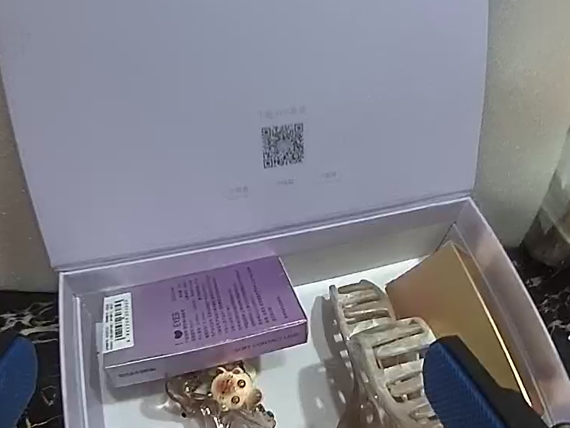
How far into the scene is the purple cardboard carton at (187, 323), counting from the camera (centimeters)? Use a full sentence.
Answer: Seen from the camera, the purple cardboard carton at (187, 323) lies at a depth of 20.3 centimeters.
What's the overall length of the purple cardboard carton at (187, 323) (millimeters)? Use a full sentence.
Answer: Taking its longest dimension, the purple cardboard carton at (187, 323) measures about 91 millimeters.
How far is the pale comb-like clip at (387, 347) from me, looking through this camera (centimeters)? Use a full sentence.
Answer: The pale comb-like clip at (387, 347) has a depth from the camera of 18.7 centimeters.
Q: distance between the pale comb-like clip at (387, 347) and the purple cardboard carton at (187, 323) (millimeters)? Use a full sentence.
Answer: Going straight from the pale comb-like clip at (387, 347) to the purple cardboard carton at (187, 323) covers 89 millimeters.
